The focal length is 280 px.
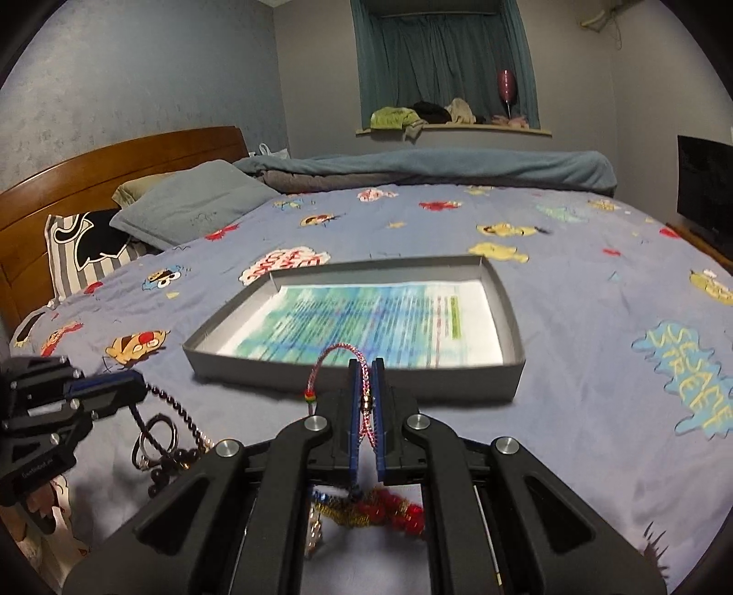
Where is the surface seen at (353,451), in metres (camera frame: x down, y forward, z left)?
(0.042, 0.070, 0.002)

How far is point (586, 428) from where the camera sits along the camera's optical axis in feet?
0.417

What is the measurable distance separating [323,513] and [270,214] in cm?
89.6

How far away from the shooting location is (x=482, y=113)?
210.7cm

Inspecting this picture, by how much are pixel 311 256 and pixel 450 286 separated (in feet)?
0.882

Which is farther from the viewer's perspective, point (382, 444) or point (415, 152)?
point (415, 152)

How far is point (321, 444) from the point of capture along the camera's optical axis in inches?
2.85

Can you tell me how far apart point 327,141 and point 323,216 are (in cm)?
181.7

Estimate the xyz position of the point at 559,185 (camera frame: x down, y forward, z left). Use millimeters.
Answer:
(-460, 858, -789)

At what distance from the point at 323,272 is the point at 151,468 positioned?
305mm

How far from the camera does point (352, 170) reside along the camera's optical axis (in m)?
1.142

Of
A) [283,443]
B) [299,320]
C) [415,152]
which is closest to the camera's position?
[283,443]

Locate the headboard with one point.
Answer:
(115,160)

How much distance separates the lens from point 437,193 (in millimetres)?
890

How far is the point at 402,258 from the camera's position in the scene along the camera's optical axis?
33.9cm

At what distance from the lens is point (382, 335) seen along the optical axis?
269 mm

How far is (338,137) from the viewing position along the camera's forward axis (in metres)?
2.135

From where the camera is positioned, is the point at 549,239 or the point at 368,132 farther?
the point at 368,132

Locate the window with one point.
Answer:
(440, 55)
